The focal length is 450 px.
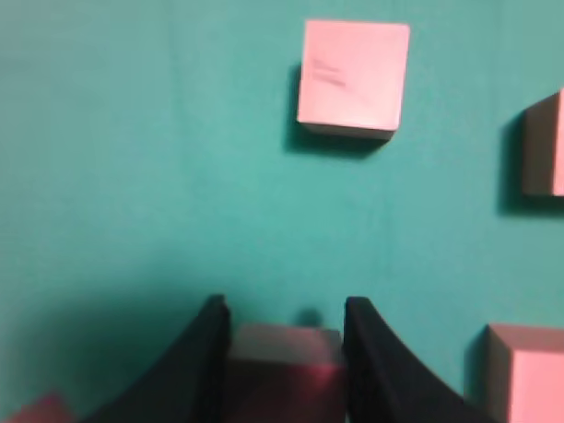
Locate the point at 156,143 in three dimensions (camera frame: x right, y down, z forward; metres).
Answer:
(-0.049, -0.027, 0.178)

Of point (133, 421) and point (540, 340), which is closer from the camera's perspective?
point (133, 421)

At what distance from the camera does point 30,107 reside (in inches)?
7.31

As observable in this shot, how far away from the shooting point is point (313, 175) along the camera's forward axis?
169mm

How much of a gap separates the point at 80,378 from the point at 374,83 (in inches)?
6.48

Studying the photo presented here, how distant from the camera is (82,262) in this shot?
18.8 cm

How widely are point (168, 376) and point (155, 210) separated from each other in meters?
0.11

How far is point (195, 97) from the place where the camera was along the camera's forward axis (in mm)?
174

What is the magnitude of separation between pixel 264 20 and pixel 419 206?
90 mm

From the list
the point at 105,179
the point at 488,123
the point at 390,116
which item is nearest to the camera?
the point at 390,116

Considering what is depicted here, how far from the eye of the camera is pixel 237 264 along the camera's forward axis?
0.578 feet

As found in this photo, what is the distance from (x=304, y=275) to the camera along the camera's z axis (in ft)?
0.56

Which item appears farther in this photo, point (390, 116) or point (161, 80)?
point (161, 80)

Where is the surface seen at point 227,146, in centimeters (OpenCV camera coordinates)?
(-2.1, -2.5, 17.3)

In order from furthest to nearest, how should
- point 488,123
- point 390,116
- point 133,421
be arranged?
point 488,123 > point 390,116 > point 133,421

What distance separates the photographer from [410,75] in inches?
6.34

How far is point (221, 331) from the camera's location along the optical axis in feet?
0.32

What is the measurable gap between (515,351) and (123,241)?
14.5 cm

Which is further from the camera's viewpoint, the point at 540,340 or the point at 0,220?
the point at 0,220

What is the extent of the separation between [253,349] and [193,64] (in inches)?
4.50

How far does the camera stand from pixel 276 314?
175mm

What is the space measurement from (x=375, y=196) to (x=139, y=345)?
111 millimetres

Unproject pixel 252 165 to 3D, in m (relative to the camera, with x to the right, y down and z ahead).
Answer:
(-0.011, -0.018, 0.172)
